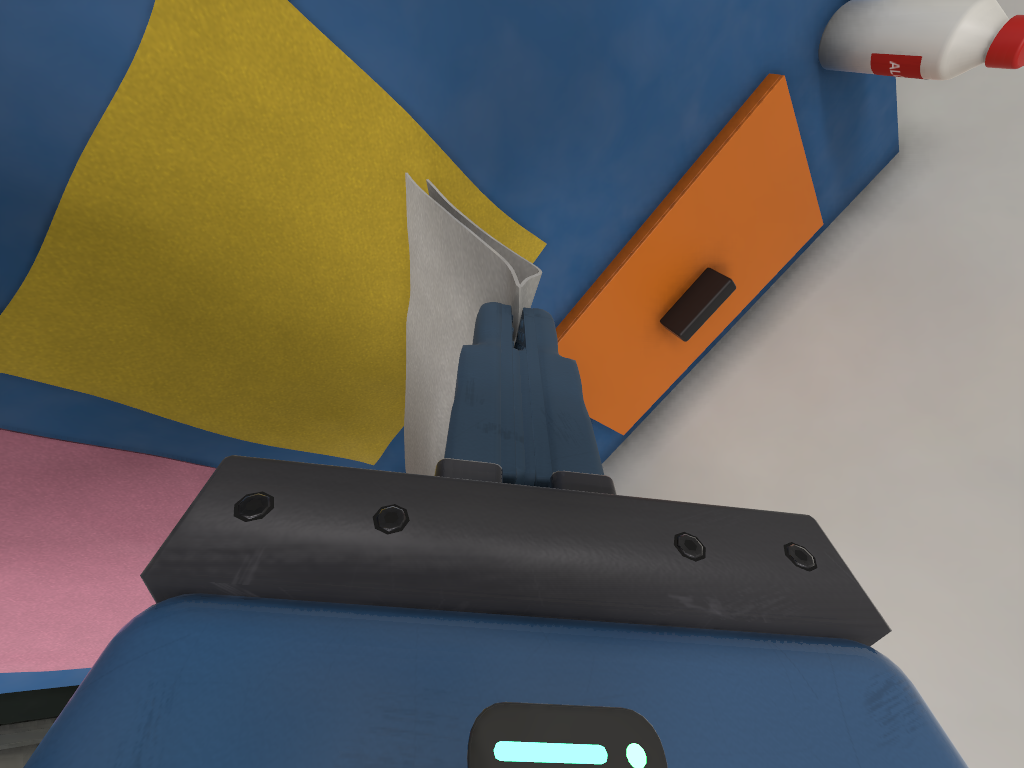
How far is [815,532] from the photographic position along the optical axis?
0.071 meters

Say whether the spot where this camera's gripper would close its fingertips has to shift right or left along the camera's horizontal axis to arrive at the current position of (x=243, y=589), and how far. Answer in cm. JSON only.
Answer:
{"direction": "left", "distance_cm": 3.0}

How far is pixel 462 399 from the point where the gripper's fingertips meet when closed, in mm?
58

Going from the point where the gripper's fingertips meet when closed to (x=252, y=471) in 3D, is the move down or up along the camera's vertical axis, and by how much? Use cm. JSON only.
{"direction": "down", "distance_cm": 2.7}

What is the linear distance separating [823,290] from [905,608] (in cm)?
32.0

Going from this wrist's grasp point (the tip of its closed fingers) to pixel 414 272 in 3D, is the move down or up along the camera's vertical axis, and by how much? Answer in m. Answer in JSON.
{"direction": "up", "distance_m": 0.044}

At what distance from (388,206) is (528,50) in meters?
0.126

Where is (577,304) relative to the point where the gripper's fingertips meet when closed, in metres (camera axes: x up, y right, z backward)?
(0.058, 0.061, -0.250)

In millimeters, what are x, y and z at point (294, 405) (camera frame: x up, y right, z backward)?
(-16, -165, -334)

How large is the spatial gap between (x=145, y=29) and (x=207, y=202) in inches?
2.87

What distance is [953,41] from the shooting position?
289mm

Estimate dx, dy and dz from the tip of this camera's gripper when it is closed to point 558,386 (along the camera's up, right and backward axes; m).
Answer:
(-0.015, 0.012, 0.044)

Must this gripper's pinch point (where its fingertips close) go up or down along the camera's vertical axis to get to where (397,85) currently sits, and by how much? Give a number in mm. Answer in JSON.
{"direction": "up", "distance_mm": 152}

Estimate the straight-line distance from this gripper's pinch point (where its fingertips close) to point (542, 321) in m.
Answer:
0.020

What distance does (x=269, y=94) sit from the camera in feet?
0.733

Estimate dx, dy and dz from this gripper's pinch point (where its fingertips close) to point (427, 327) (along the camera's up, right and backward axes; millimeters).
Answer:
(14, -43, -72)

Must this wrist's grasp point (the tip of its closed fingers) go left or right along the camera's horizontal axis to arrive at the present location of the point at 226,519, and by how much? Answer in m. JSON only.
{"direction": "left", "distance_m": 0.036}

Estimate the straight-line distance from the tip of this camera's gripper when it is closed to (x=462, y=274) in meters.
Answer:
0.043

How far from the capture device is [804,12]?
1.096ft

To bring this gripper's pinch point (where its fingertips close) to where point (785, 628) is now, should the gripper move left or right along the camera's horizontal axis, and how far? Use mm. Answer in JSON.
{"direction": "right", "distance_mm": 37}
